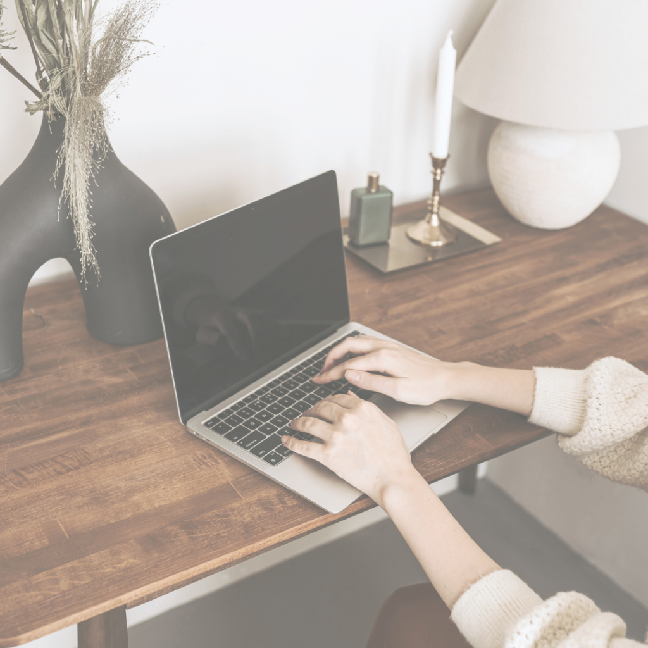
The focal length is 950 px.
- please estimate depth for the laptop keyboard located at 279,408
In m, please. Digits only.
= 1.10
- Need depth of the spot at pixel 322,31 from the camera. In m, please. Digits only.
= 1.35
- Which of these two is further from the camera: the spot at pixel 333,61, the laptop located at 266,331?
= spot at pixel 333,61
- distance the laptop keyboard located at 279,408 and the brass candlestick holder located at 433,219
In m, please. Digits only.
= 0.48
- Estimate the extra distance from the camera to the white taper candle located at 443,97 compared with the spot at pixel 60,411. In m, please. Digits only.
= 0.23
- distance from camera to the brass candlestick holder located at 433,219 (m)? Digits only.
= 1.44
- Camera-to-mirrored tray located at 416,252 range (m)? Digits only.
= 1.41
